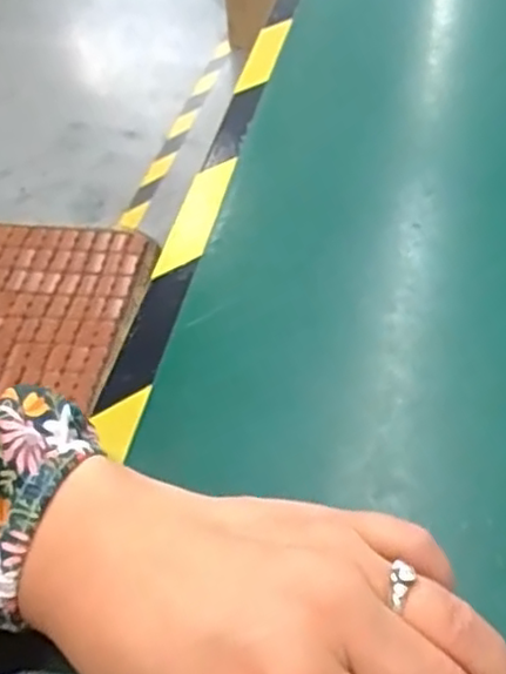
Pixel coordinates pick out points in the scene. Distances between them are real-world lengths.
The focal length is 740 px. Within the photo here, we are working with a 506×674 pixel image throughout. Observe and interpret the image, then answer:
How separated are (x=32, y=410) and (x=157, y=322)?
8.3 centimetres

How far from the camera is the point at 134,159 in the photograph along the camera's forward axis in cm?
162.0

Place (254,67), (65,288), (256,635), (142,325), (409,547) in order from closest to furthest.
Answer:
(256,635)
(409,547)
(142,325)
(254,67)
(65,288)

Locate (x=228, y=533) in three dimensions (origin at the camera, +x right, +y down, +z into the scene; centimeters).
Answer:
(-0.7, 5.8, 22.5)

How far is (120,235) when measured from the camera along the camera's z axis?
2.736 feet

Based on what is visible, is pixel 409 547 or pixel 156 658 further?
pixel 409 547

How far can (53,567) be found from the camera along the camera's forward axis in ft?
0.740

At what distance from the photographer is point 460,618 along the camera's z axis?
0.208m

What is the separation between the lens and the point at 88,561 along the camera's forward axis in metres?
0.224

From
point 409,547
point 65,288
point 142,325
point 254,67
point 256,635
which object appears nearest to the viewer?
point 256,635

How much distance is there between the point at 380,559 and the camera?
0.218 metres

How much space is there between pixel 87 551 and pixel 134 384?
3.88 inches

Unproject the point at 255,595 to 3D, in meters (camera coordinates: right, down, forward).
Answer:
(0.001, 0.069, 0.205)

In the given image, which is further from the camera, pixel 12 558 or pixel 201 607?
pixel 12 558

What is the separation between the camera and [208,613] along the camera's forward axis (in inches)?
8.03

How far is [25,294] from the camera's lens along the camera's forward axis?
2.605 feet

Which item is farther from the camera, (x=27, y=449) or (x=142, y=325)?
(x=142, y=325)

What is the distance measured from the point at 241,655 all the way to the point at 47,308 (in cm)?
65.1

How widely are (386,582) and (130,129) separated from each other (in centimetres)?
176.5

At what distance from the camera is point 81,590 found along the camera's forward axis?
0.723 ft

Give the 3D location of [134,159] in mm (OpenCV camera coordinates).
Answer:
(-260, -393, 1620)

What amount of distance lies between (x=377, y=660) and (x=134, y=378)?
158mm

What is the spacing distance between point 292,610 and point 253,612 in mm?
11
